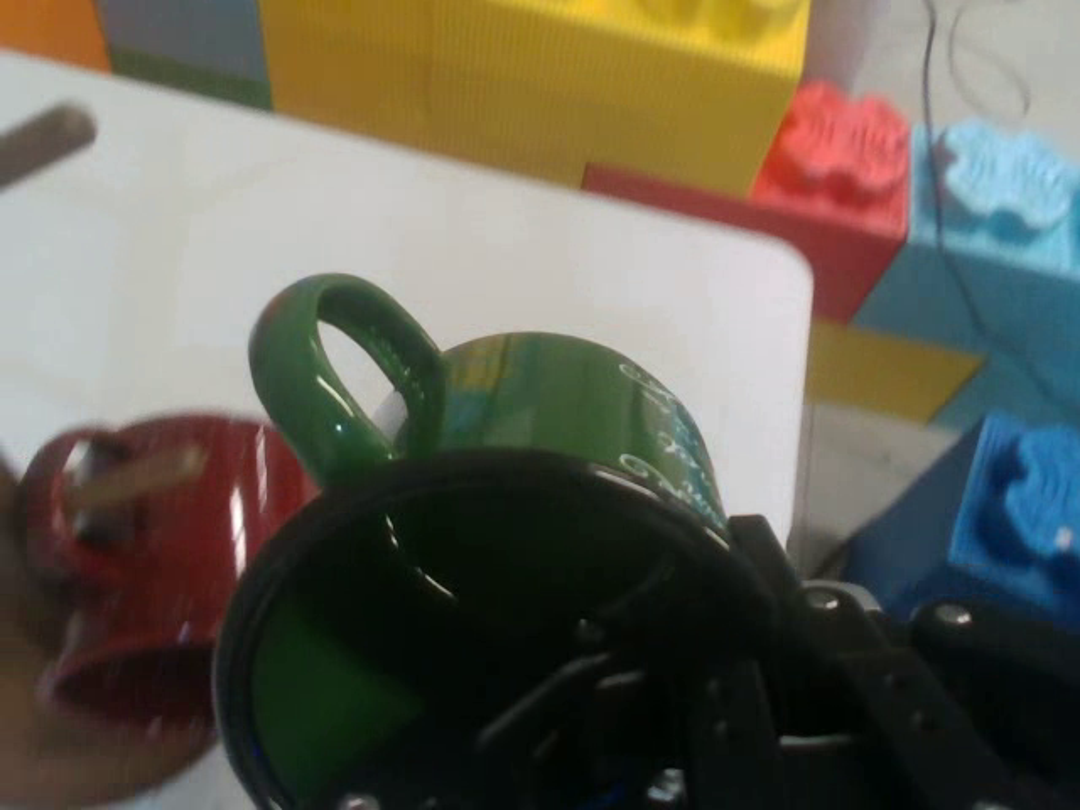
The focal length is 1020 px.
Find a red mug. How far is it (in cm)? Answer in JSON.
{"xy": [152, 513], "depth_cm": 33.5}
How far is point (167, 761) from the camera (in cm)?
40.9
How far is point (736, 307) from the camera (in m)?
0.580
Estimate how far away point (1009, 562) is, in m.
0.741
